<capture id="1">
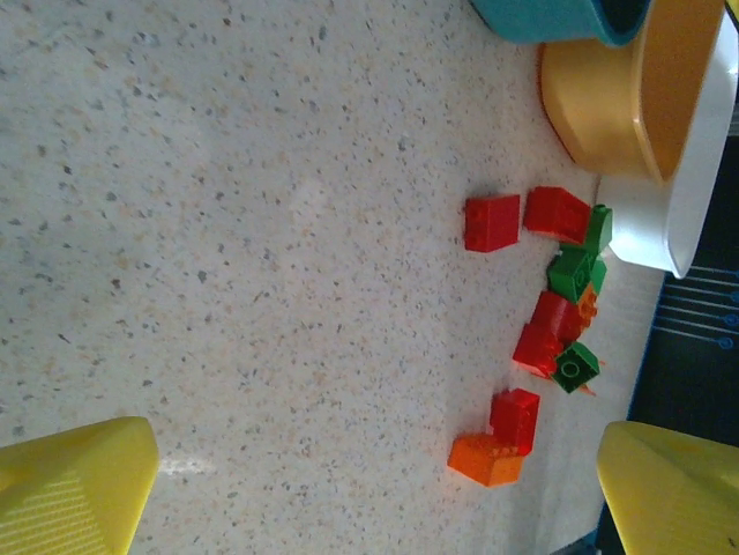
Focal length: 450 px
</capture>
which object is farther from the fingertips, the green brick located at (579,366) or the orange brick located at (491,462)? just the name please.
The green brick.
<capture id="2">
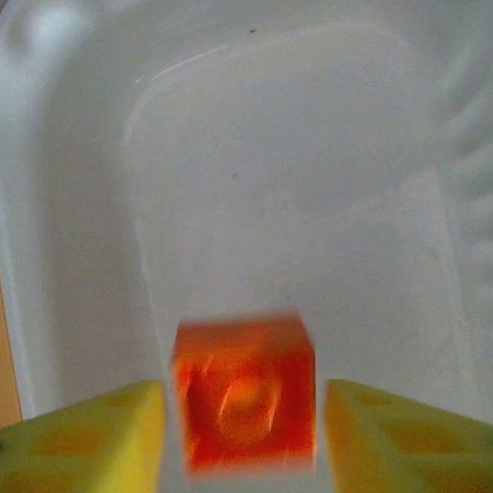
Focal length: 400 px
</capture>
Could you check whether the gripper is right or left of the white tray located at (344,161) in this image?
Left.
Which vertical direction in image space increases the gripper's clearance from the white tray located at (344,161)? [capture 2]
Down.
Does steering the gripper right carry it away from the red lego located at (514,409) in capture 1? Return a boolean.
False
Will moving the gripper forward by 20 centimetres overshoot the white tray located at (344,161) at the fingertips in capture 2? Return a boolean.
True
